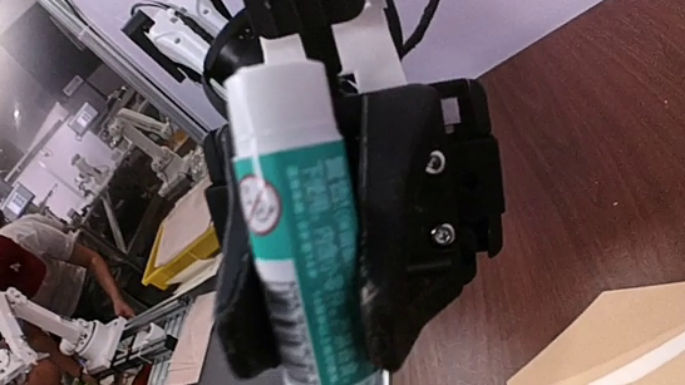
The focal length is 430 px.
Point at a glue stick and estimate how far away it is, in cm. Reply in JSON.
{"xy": [291, 166], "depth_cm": 6.4}
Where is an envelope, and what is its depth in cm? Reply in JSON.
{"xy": [188, 356], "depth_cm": 73.4}
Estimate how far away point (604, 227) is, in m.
0.355
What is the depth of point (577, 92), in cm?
48.3
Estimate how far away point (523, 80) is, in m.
0.577
